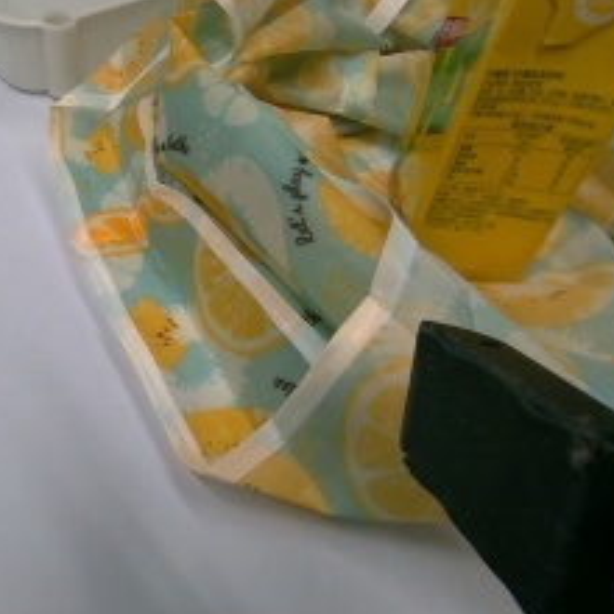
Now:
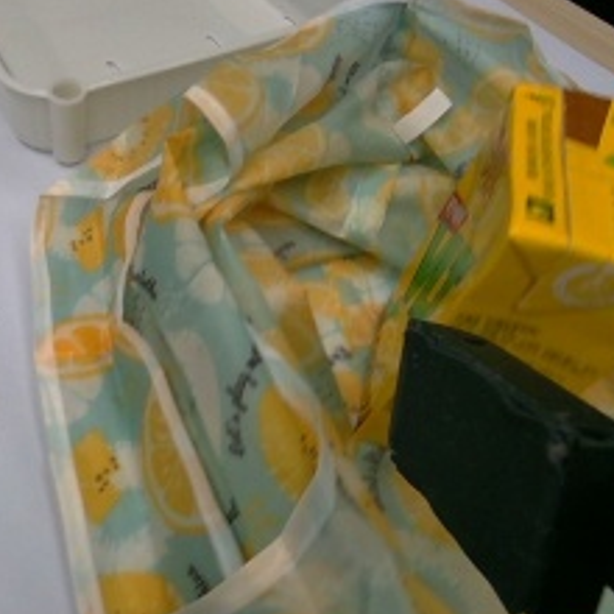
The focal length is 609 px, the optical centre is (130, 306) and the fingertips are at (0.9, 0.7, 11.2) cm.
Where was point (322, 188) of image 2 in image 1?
[312, 75]
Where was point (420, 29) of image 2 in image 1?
out of view
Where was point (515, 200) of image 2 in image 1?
out of view
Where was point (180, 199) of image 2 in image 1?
[196, 57]
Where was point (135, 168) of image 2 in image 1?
[136, 75]
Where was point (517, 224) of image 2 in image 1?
out of view
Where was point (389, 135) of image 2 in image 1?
[363, 23]
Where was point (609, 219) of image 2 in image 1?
out of view
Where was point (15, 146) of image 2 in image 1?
[9, 93]
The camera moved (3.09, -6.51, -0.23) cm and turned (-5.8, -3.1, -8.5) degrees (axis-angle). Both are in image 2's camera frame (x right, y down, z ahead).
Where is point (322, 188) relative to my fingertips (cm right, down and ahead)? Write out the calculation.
Match in image 1: (312, 75)
Lens distortion: small
Corrected for the turn = (312, 75) rotated by (5.8, 3.1, 8.5) degrees = (397, 31)
Parallax in y = 31 - 188 = -157 px
Pixels from centre = 31 - 306 = -275 px
Depth = (focal length · move down - pixels from centre · move ahead) / parallax = (609 · (-6.51) - (-275) · (-0.23)) / (-157) = (-3964.59 - 63.25) / (-157) = -4027.84 / (-157) = 25.7 cm
Right of the camera = (x - centre x) · depth / focal length = (322 - 130) · 25.7 / 609 = 8.1 cm
Down from the camera = (y - centre y) · depth / focal length = (188 - 306) · 25.7 / 609 = -5.0 cm
Offset = (right, down, depth) - fingertips = (8.1, -5.0, 25.7) - (0.9, 0.7, 11.2) = (7.2, -5.7, 14.5) cm
Between the fingers? no
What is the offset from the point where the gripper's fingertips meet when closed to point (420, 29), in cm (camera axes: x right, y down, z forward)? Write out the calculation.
Match in image 1: out of view, so can't triangulate
Depth by eye ≈ 25.2 cm
Right of the camera ≈ 12.1 cm
Down from the camera ≈ -11.6 cm
Offset = (right, down, depth) - fingertips = (12.1, -11.6, 25.2) - (0.9, 0.7, 11.2) = (11.2, -12.3, 14.0) cm
Between the fingers? no
